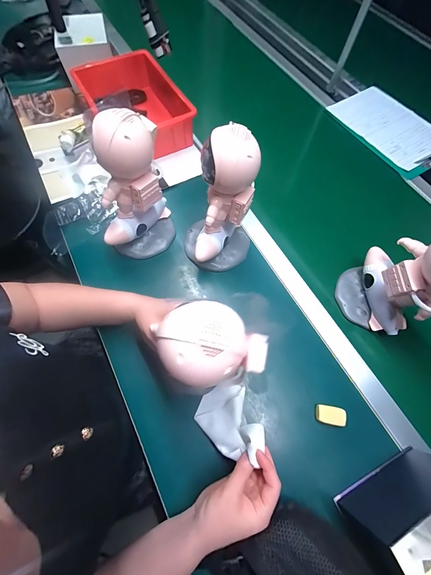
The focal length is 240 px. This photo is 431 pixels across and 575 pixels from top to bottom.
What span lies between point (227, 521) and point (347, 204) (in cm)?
78.7

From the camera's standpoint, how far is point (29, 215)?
0.665m

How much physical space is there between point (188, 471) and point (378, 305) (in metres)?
0.394

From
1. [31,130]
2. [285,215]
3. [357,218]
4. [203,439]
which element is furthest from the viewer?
[285,215]

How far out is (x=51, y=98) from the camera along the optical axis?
62.8cm

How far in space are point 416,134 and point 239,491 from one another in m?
0.859

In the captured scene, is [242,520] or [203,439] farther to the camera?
[203,439]

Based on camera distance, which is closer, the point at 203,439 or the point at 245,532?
the point at 245,532

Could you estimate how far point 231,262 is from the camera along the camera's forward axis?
0.482m

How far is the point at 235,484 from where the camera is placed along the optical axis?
28.2 centimetres

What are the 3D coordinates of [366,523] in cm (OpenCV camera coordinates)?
(17.8, 27.7, 28.2)

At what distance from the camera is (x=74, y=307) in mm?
365

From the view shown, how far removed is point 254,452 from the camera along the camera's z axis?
292 mm

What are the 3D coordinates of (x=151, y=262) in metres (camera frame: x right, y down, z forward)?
(-0.128, -0.050, 0.480)

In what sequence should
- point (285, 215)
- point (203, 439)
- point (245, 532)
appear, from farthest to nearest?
point (285, 215) > point (203, 439) > point (245, 532)

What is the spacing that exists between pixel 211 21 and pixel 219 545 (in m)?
1.467

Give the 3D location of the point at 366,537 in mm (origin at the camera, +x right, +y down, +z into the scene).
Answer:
(190, 314, 301)

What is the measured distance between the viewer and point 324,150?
0.700m

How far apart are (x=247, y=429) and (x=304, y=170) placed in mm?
771

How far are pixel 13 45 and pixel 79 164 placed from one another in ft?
1.453

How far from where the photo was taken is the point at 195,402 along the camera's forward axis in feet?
1.253

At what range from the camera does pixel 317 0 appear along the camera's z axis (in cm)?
98.6

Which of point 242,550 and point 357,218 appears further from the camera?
point 357,218
